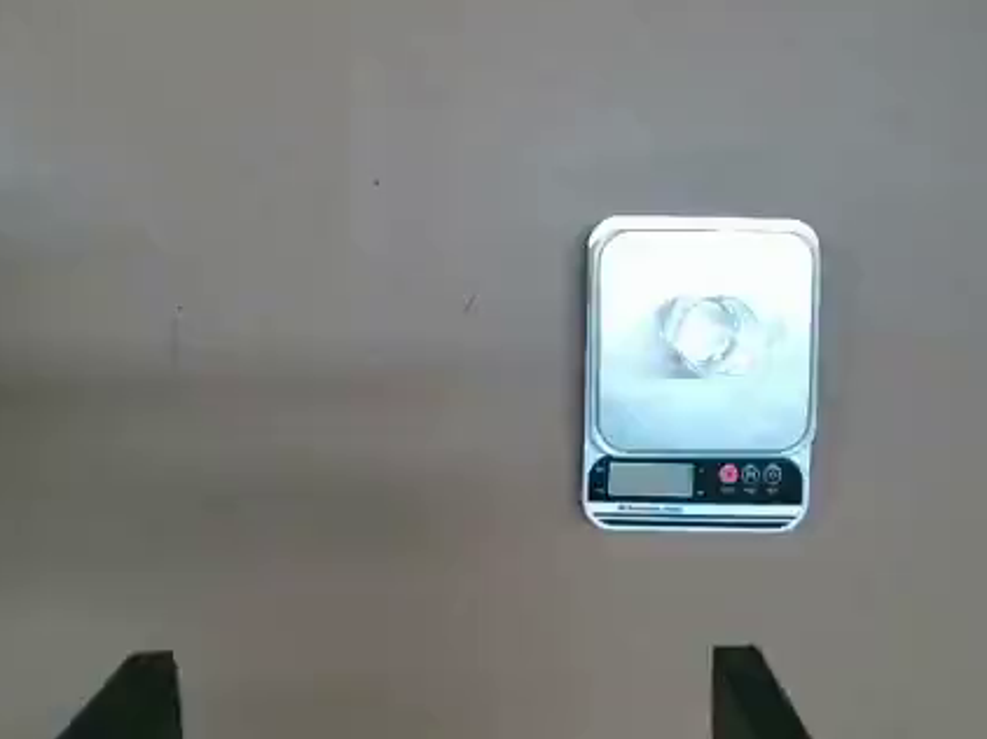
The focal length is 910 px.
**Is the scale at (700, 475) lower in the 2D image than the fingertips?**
No.

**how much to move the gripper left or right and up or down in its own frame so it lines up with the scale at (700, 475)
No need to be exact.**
Shift 5 inches to the right and 3 inches down.

